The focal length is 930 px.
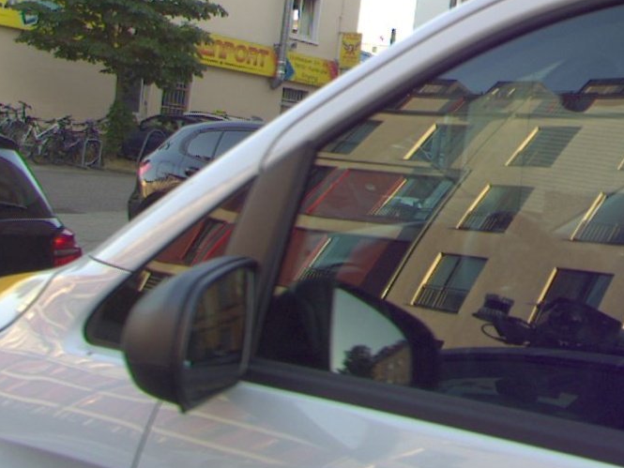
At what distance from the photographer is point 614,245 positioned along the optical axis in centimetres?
260

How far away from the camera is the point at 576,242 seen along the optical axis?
107 inches

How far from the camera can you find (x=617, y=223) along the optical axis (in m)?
2.64

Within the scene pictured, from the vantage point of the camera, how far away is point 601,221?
106 inches

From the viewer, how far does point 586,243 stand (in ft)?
8.85
